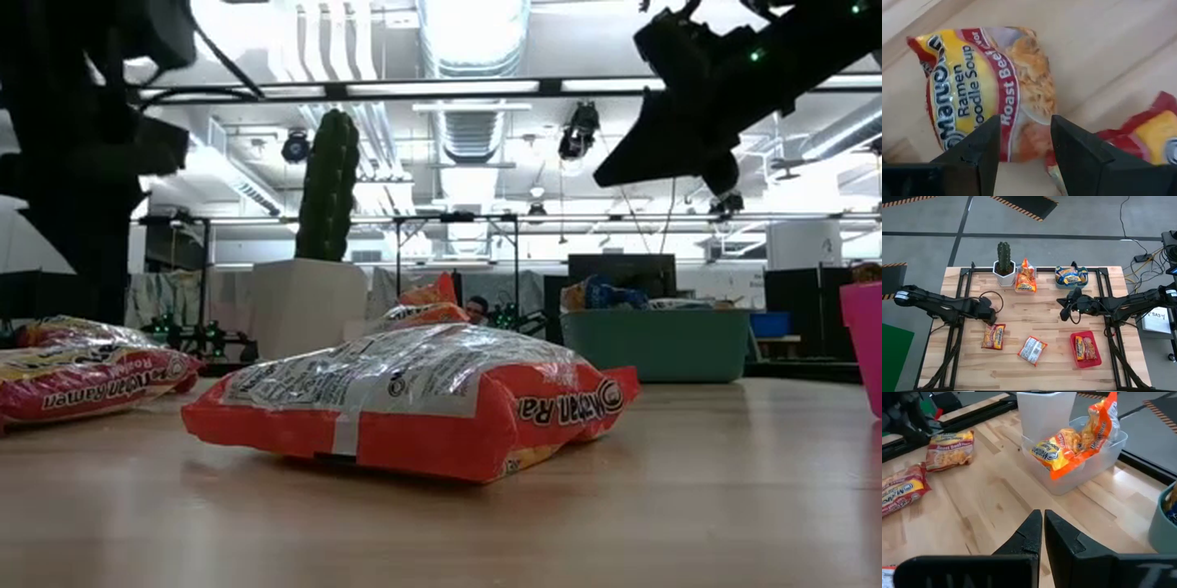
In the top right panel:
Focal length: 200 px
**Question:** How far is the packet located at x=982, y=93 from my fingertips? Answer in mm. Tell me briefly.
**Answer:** roughly 51mm

